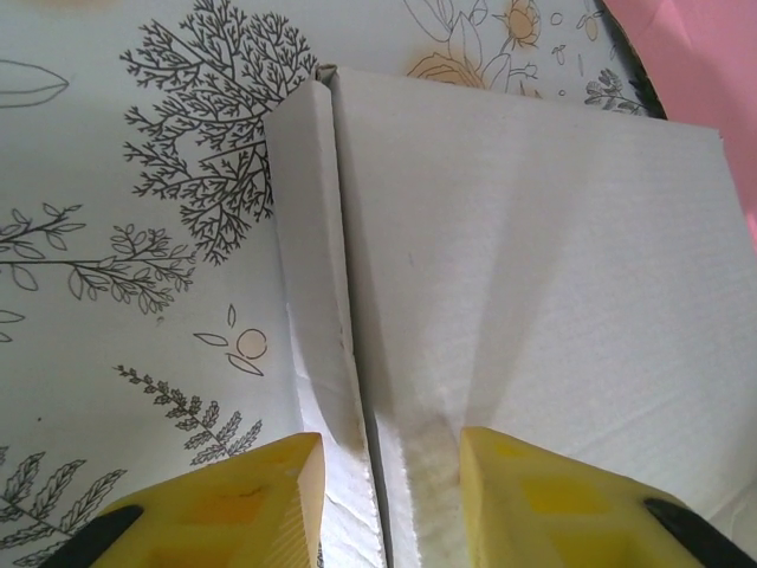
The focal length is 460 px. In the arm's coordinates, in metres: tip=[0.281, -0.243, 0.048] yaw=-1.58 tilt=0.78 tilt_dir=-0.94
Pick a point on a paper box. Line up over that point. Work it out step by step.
Paper box: at (548, 257)
Where the gripper would land: (391, 453)
Error right in the picture ≈ 0.055 m
Error up in the picture ≈ 0.041 m
Picture right, in the arm's axes = (cos(yaw), sin(yaw)) = (cos(-1.58), sin(-1.58)) = (-0.009, -1.000)
Picture up, in the arm's axes = (-sin(yaw), cos(yaw)) = (1.000, -0.009)
Move = error right × picture right + error up × picture up = 0.055 × (-0.009, -1.000) + 0.041 × (1.000, -0.009) = (0.041, -0.055) m
New position = tip + move = (0.281, -0.243) + (0.041, -0.055) = (0.322, -0.298) m
Length of the move = √(0.041² + (-0.055)²) = 0.069 m
Already lined up (within 0.02 m)? 0.069 ≥ 0.02, so no
